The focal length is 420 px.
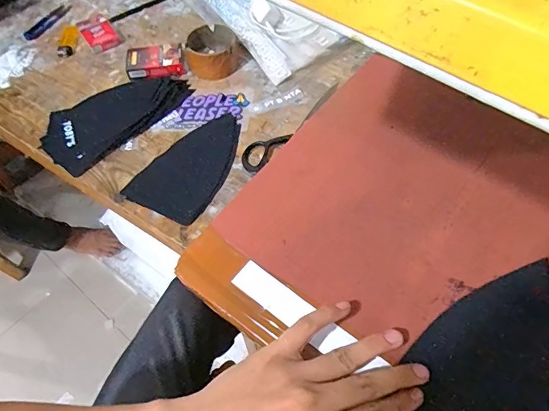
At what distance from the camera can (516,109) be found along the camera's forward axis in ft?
0.396

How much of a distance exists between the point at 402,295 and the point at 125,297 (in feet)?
3.720

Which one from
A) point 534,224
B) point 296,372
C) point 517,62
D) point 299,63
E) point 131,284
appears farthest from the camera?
point 131,284

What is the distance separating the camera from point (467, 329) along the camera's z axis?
320mm

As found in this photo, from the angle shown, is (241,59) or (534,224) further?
(241,59)

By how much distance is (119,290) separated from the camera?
1.303 m

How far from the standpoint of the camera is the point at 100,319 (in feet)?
4.285

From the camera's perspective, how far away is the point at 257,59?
69.7cm

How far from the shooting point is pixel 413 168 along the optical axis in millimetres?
409

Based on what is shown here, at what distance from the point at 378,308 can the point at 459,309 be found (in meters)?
0.063

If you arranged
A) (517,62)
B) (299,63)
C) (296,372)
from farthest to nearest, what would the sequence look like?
(299,63), (296,372), (517,62)

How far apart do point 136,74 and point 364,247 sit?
50.1cm

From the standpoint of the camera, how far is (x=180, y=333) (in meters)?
0.602

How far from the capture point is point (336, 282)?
35.0cm

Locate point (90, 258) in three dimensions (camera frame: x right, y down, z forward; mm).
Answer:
(-568, 163, 1287)

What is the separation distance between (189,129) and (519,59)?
561 mm

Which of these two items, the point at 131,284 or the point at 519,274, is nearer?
the point at 519,274

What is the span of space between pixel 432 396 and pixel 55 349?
4.390 ft

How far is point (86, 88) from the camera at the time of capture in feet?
2.284

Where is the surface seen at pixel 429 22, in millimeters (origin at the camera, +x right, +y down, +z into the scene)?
(46, -55, 124)

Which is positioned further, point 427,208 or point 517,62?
point 427,208

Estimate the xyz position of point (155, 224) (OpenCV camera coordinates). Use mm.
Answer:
(-156, 24, 547)

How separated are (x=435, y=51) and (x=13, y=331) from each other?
59.40 inches
